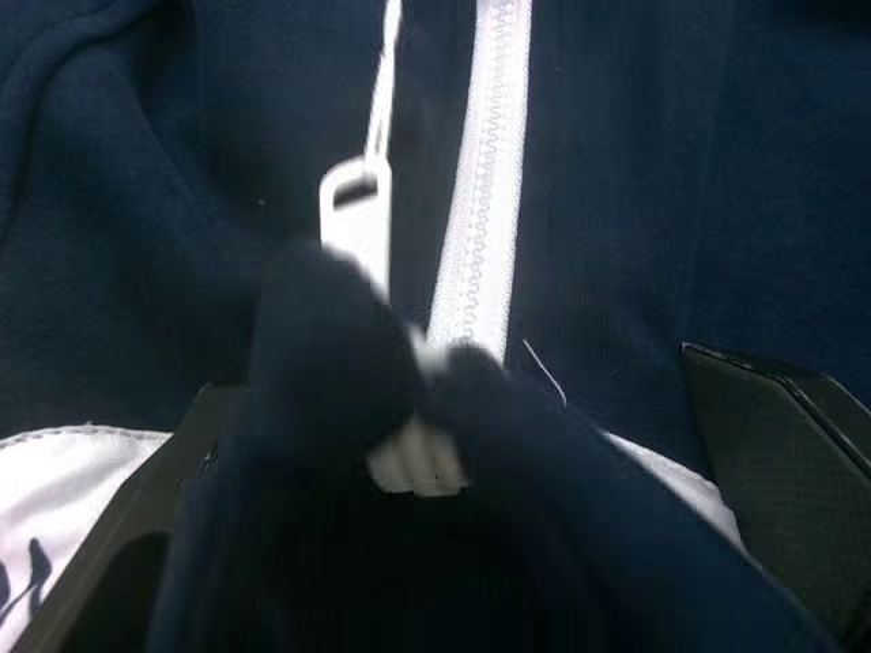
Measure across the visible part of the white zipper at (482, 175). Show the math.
Actual size ≈ 1.2 cm
Endpoints: (457, 172), (521, 181)
Size in the image = sqrt((521 - 457)^2 + (181 - 172)^2) = 65 px
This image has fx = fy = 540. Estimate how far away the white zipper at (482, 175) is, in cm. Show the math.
Depth = focal length * actual size / size in the image = 540 * 1.2 / 65 = 10.0 cm
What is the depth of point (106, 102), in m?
0.100
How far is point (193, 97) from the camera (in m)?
0.108
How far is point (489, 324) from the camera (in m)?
0.092
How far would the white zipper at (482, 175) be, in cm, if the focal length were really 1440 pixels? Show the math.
Depth = focal length * actual size / size in the image = 1440 * 1.2 / 65 = 26.6 cm
